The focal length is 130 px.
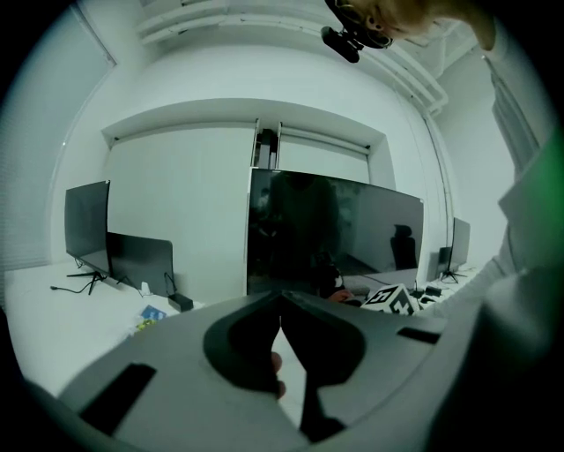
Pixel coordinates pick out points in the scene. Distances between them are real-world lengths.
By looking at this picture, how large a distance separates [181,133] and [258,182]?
32.40 inches

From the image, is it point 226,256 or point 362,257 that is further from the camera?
point 226,256

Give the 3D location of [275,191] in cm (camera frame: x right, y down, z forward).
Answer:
(-1.3, -8.1, 29.7)

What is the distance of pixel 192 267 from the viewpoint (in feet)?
2.033

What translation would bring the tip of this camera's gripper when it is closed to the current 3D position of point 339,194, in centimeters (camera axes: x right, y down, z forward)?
(14.1, -13.4, 20.5)

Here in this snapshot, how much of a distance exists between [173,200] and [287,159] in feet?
2.336

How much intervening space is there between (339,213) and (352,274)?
0.169 metres

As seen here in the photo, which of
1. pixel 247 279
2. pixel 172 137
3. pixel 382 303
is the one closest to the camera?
pixel 382 303

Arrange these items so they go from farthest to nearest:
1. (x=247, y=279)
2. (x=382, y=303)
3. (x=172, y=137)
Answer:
1. (x=172, y=137)
2. (x=247, y=279)
3. (x=382, y=303)

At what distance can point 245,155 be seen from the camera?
686 mm

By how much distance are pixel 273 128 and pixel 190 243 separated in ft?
2.864

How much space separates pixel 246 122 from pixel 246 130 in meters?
0.067

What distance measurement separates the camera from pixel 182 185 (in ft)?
2.047

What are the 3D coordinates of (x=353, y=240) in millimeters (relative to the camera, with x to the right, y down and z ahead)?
(191, 37, 322)

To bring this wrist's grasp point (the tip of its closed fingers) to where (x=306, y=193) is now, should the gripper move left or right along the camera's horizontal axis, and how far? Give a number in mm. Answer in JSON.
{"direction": "right", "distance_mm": 52}

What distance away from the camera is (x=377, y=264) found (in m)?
0.334

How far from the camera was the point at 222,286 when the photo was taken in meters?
0.643

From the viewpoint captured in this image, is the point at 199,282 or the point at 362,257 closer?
the point at 362,257

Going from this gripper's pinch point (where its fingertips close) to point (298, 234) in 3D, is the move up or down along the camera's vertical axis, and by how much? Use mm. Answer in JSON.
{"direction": "up", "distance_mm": 35}

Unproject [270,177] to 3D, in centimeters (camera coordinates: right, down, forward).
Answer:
(-2.3, -11.4, 29.6)

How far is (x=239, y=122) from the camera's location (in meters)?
0.684

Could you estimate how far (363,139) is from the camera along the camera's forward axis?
30.32 inches

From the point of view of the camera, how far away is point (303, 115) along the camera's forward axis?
0.649m

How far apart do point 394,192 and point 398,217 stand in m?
0.080

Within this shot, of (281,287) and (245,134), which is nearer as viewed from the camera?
(281,287)

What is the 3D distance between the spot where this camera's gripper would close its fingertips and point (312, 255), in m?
0.212

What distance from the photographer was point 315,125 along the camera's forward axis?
0.723 metres
